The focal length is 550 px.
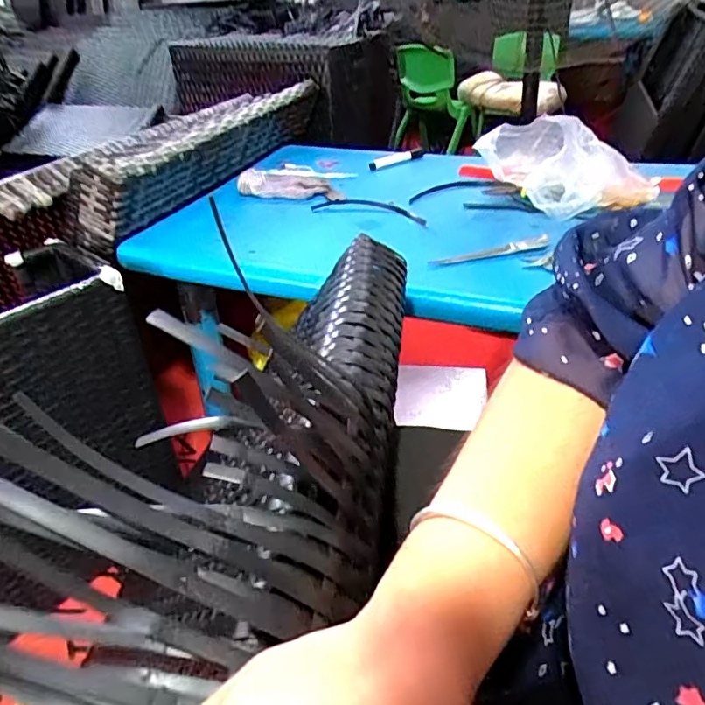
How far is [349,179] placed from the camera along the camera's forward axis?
1.094 m

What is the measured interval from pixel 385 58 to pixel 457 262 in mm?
2178

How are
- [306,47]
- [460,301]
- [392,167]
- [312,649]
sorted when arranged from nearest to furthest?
[312,649]
[460,301]
[392,167]
[306,47]

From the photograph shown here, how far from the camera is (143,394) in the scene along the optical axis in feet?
3.010

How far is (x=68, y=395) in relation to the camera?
816mm

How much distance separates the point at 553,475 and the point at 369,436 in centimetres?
12.8

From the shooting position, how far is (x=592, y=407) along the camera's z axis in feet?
0.940

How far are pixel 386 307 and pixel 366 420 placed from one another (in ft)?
0.528

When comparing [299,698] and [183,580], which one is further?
[183,580]

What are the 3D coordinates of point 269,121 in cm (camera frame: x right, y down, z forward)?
(-17.6, -49.2, 117.9)

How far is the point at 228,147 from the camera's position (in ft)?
3.561

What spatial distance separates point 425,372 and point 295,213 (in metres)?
0.609

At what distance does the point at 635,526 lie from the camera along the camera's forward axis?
207 millimetres

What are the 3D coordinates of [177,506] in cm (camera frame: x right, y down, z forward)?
(-8.1, 7.1, 25.8)

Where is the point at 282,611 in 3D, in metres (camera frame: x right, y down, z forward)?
(-0.031, 0.117, 0.250)

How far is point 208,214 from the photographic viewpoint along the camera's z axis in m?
1.016

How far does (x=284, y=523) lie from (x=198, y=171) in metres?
0.872

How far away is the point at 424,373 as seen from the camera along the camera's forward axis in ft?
4.683

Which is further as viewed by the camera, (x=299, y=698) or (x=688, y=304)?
(x=688, y=304)

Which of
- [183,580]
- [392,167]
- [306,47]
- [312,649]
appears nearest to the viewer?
[312,649]

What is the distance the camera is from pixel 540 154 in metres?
0.992

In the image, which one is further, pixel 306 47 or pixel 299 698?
pixel 306 47

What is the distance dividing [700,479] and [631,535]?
33 millimetres
